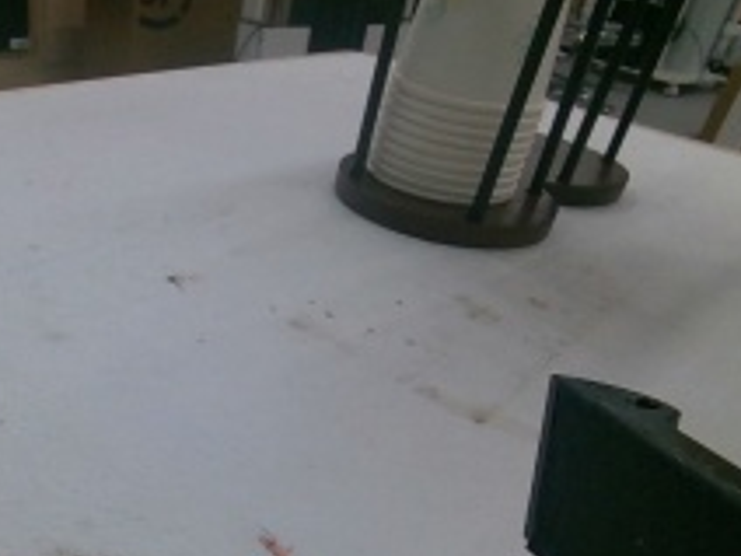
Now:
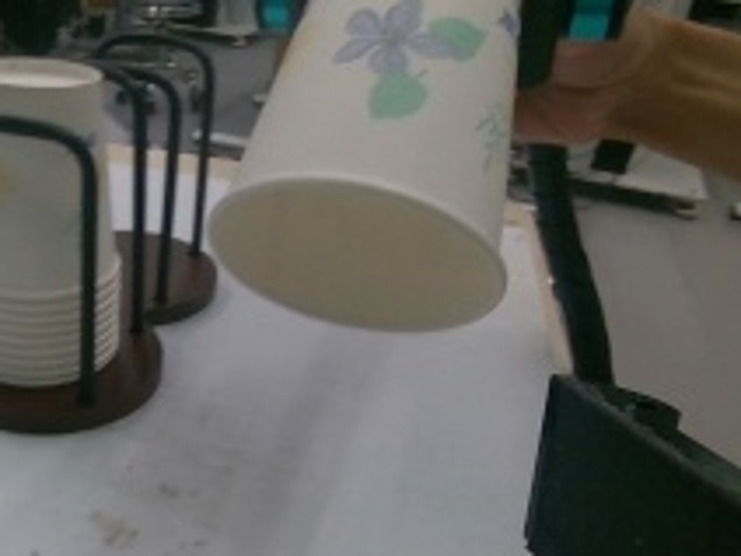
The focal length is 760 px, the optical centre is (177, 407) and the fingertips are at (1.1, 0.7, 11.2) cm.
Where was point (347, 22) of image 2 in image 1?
out of view
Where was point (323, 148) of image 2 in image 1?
out of view
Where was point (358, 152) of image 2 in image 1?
out of view
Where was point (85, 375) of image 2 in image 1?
[478, 200]
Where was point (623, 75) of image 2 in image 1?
out of view
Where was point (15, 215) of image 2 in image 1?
[469, 18]
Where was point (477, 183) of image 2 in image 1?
out of view
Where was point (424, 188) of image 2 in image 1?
out of view
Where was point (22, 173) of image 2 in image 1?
out of view
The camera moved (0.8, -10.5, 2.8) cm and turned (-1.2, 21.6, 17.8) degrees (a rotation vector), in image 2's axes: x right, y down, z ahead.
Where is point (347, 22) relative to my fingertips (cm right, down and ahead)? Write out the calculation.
In image 1: out of view, so can't triangulate
Depth ≈ 16.5 cm
Right of the camera = (x - centre x) · depth / focal length = (347 - 177) · 16.5 / 760 = 3.7 cm
Down from the camera = (y - centre y) · depth / focal length = (22 - 407) · 16.5 / 760 = -8.4 cm
From the fingertips = (right, down, depth) - fingertips = (3.7, -8.4, 16.5) - (1.1, 0.7, 11.2) = (2.6, -9.1, 5.3) cm
Between the fingers? no
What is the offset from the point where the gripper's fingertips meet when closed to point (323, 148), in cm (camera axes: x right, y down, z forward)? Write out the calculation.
In image 1: out of view, so can't triangulate
Depth ≈ 15.1 cm
Right of the camera = (x - centre x) · depth / focal length = (323 - 177) · 15.1 / 760 = 2.9 cm
Down from the camera = (y - centre y) · depth / focal length = (148 - 407) · 15.1 / 760 = -5.1 cm
From the fingertips = (right, down, depth) - fingertips = (2.9, -5.1, 15.1) - (1.1, 0.7, 11.2) = (1.8, -5.8, 3.9) cm
Between the fingers? no
